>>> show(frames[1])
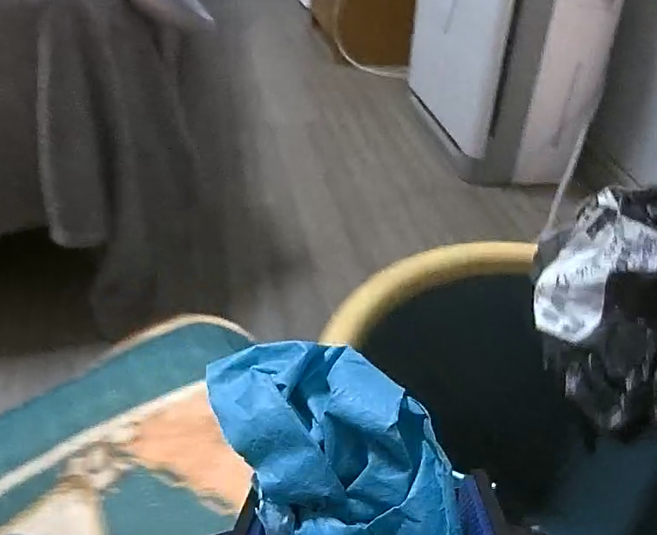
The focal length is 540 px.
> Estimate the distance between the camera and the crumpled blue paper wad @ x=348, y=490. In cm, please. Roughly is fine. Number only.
10
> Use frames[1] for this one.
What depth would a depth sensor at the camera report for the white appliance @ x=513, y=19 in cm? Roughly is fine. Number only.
74
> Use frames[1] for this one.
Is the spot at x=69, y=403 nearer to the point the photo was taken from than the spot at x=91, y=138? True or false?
true
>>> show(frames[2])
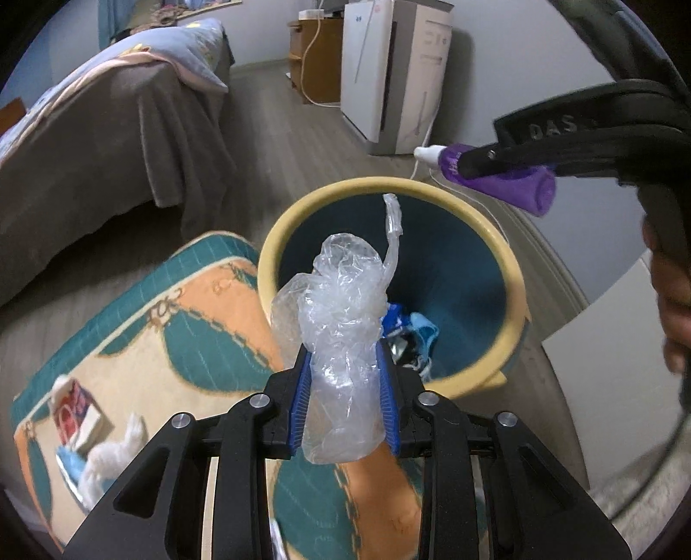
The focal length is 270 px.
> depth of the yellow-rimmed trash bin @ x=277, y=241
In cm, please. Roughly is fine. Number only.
24
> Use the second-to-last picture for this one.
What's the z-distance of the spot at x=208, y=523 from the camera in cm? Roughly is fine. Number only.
22
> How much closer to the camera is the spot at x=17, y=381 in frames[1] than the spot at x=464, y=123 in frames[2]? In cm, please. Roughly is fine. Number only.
13
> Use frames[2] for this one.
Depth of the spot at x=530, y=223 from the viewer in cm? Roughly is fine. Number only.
59
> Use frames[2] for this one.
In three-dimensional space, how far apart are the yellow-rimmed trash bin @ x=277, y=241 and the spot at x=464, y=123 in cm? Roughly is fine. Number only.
81
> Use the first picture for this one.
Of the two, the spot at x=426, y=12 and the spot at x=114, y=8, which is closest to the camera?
spot at x=114, y=8
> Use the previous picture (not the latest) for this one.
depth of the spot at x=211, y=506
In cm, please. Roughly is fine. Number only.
23
